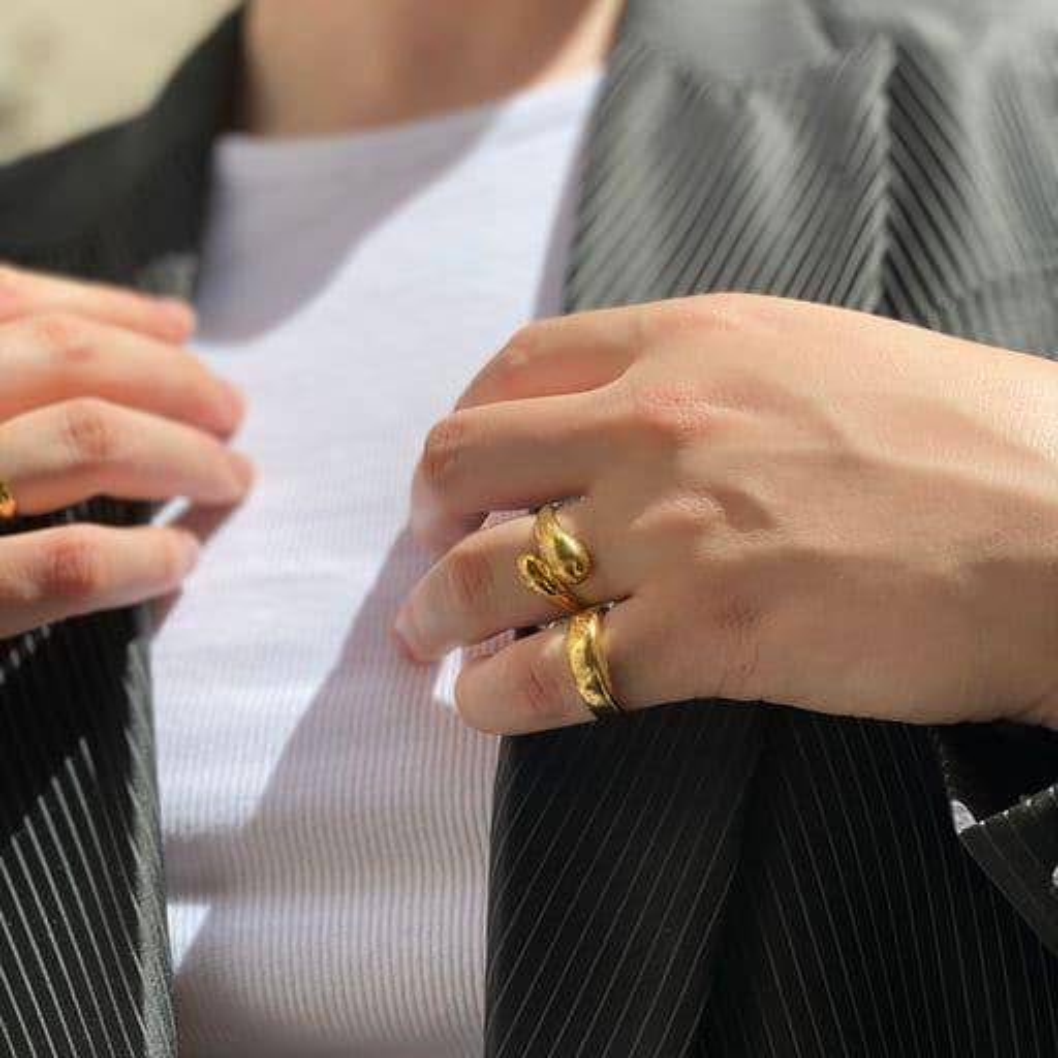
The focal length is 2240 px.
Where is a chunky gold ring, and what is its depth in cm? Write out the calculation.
Pixel: (592, 662)
Edges: (581, 612), (602, 716)
Size in pixels = √((602 − 581)² + (716 − 612)²) = 106 px
Real size ≈ 1.9 cm
Distance = focal length × real size ÷ size in pixels = 2240 × 1.9 ÷ 106 = 40.2 cm
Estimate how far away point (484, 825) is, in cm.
44.3
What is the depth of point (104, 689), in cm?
47.3
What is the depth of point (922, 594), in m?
0.386
